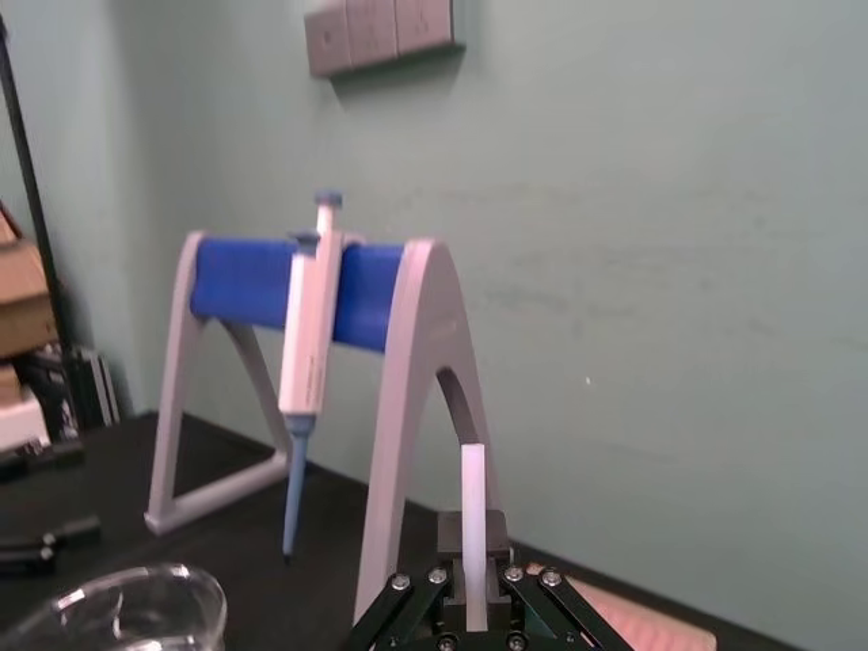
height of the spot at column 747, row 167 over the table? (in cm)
about 30.9 cm
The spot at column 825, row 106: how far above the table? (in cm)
about 36.1 cm
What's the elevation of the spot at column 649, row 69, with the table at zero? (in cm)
about 41.7 cm
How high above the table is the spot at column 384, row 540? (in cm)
about 10.2 cm
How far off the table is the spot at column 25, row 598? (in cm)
about 0.0 cm
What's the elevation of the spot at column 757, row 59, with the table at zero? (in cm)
about 41.1 cm
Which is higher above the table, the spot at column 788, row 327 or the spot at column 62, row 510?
the spot at column 788, row 327
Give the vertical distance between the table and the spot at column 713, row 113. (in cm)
about 36.5 cm
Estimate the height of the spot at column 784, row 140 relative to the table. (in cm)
about 33.3 cm
